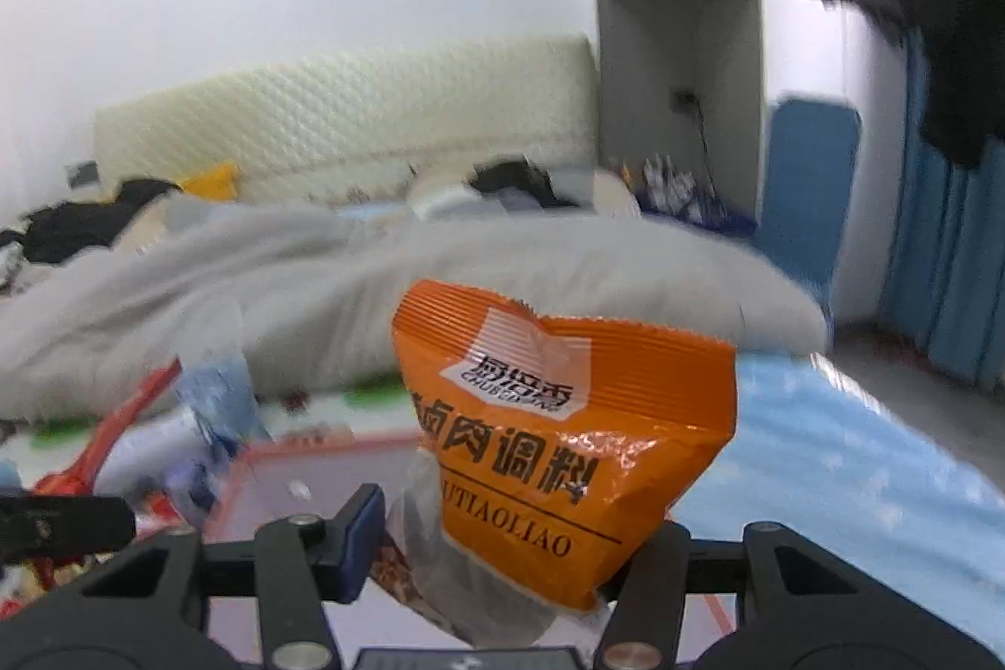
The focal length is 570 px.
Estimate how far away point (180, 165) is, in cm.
169.4
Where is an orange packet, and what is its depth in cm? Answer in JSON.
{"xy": [566, 434], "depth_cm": 9.9}
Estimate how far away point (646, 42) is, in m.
1.703
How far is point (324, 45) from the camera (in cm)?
168.0
